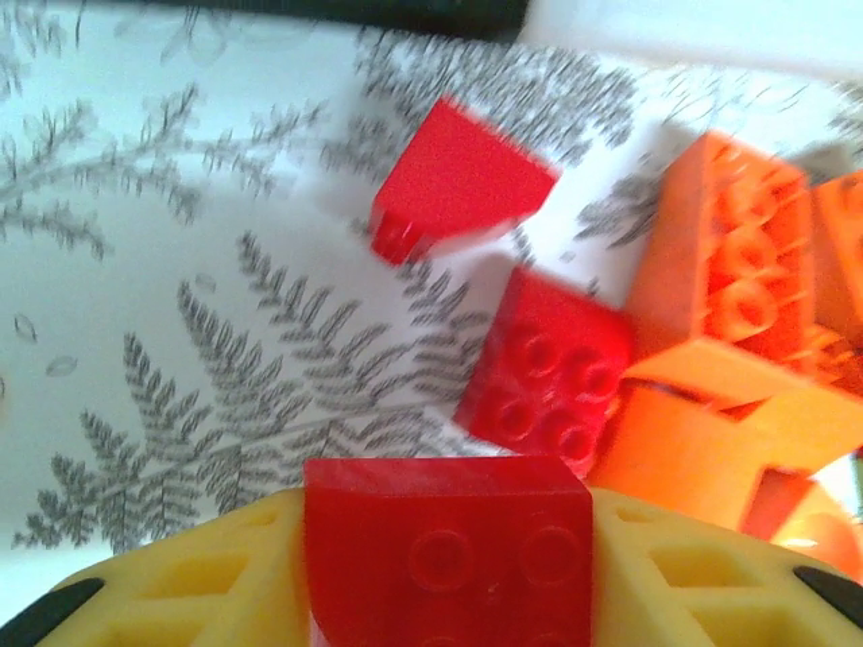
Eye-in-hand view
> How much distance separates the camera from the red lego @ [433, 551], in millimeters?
It's 76 mm away.
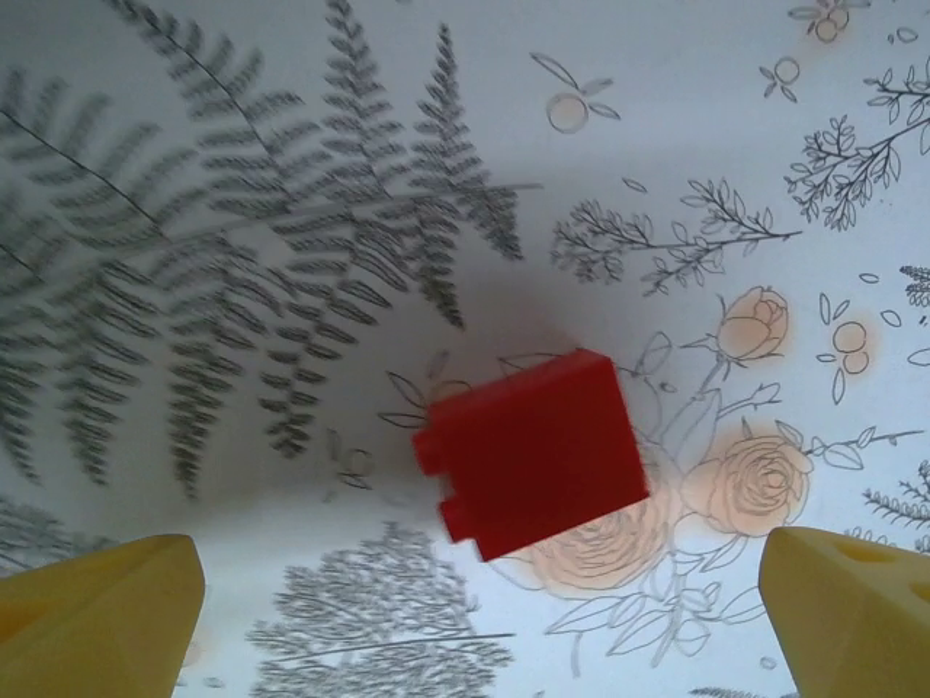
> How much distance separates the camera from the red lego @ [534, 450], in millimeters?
It's 112 mm away.
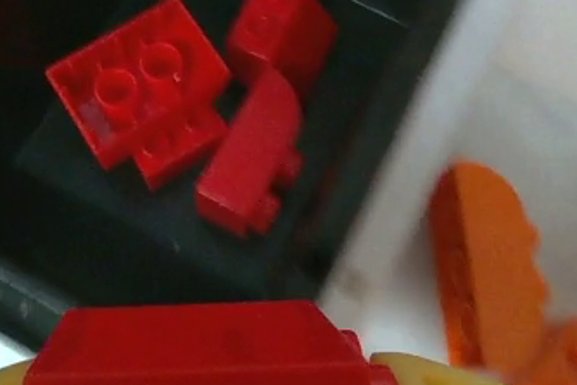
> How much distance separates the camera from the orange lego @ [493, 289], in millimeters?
It's 195 mm away.
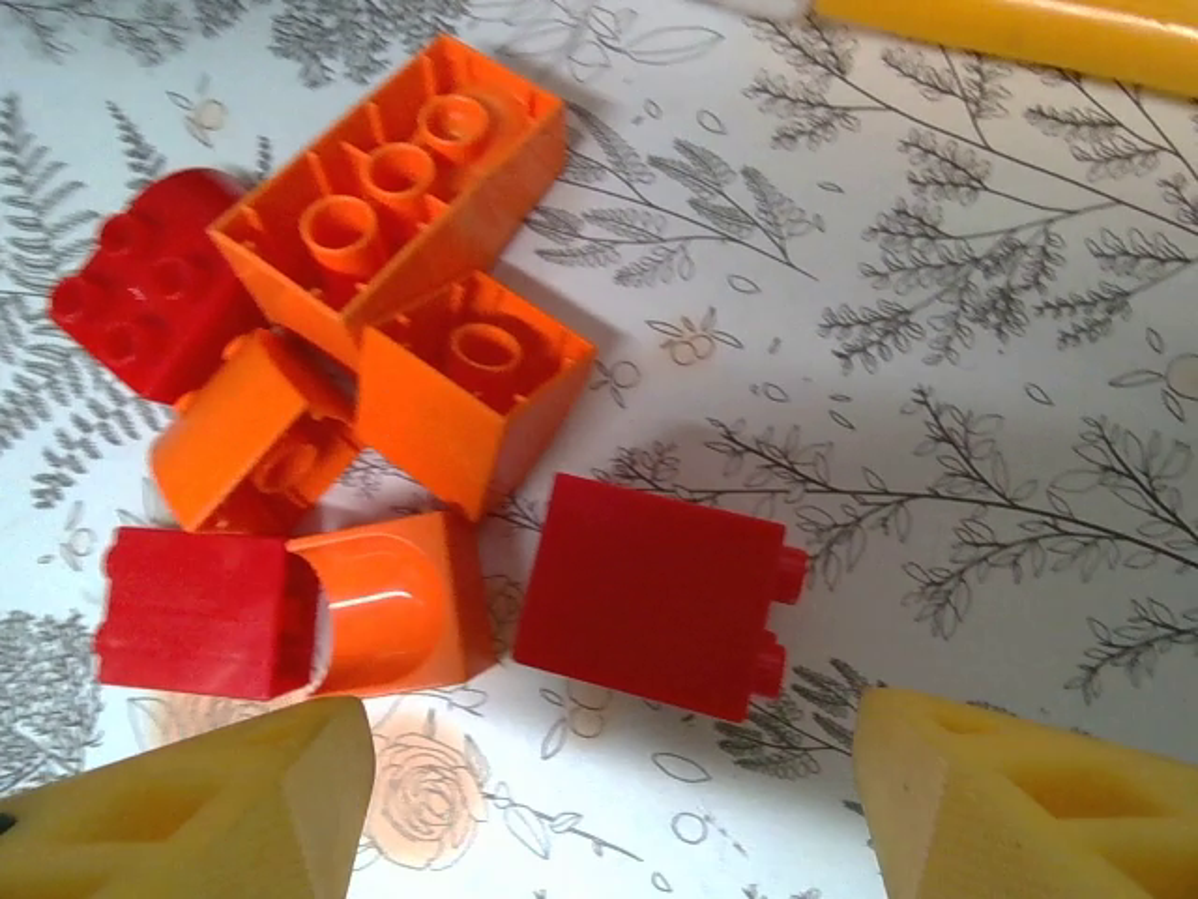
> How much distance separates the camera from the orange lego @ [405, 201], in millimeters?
It's 134 mm away.
